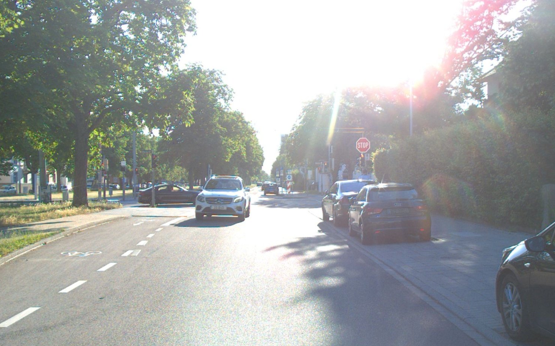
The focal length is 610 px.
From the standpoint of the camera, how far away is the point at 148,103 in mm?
29972

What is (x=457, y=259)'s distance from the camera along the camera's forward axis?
35.8 ft

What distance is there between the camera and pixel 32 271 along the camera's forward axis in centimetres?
1040

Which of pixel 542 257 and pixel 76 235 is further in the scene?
pixel 76 235

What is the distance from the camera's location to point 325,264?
11.2 metres

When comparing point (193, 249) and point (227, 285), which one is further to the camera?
point (193, 249)

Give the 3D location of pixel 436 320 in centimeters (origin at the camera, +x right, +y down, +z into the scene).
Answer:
(178, 158, 671)

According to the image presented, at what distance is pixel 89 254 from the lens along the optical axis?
42.3 ft

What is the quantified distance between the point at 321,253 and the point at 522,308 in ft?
24.9

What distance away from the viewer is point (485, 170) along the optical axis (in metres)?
17.5

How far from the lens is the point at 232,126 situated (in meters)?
75.3

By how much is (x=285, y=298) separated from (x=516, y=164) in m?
9.66

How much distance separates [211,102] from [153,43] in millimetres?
41701

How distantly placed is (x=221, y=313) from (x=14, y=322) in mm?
2233

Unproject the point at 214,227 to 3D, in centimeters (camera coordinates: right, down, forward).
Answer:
(-207, 170, 1988)

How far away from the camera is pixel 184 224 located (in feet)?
69.3

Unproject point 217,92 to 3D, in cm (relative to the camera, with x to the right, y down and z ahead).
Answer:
(-748, -959, 7618)

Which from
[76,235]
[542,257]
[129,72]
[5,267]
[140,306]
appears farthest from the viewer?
[129,72]

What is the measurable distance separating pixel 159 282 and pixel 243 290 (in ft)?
5.00

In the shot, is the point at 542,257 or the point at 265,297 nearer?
the point at 542,257

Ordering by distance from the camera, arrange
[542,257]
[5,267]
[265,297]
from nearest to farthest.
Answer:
1. [542,257]
2. [265,297]
3. [5,267]

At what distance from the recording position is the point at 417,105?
3080 cm

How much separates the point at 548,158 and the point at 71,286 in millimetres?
12952
